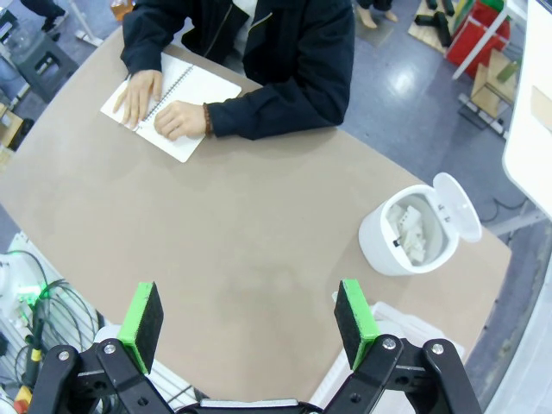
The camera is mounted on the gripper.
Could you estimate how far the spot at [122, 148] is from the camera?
625 millimeters
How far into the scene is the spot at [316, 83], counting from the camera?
573 millimeters
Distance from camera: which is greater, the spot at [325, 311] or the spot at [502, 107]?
the spot at [502, 107]
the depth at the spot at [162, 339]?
544 millimeters
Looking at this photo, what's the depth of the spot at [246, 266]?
576 millimeters
